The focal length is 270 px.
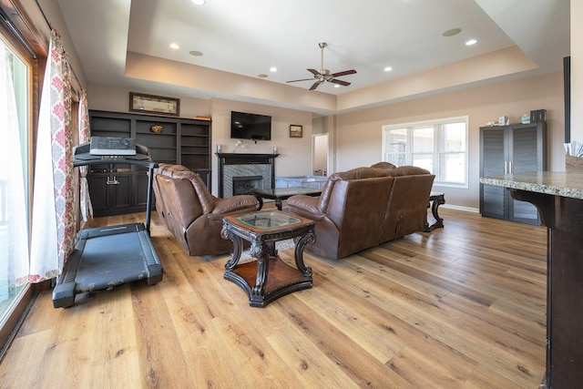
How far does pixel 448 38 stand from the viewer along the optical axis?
14.7 feet

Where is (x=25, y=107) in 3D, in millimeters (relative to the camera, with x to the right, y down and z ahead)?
(-2233, -735, 2279)

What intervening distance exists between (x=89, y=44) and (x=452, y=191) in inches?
294

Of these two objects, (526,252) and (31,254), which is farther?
(526,252)

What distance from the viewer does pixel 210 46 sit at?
15.9ft

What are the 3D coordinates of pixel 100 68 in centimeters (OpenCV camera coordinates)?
(-334, -220, 474)

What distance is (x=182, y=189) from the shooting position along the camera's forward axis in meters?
2.84

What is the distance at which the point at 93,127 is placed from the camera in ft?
18.1

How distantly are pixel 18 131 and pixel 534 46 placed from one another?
609 cm

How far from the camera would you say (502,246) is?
352 centimetres

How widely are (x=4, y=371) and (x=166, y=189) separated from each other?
2.00 meters

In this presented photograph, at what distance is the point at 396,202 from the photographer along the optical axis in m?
3.30

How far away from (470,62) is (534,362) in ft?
18.5

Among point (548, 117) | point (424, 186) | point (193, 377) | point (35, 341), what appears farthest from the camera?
point (548, 117)

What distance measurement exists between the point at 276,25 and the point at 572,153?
3.85 meters

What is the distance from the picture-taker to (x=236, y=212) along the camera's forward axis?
3041 millimetres

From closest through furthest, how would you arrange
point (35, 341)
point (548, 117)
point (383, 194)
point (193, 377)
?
1. point (193, 377)
2. point (35, 341)
3. point (383, 194)
4. point (548, 117)

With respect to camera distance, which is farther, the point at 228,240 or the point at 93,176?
the point at 93,176

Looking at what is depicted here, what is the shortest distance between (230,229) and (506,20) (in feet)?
12.8

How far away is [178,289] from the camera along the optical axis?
2322 mm

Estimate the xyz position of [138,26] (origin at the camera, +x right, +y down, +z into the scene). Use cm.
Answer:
(-233, -254, 411)

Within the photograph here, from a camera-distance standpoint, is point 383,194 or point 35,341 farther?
point 383,194

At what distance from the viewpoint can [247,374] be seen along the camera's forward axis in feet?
4.54
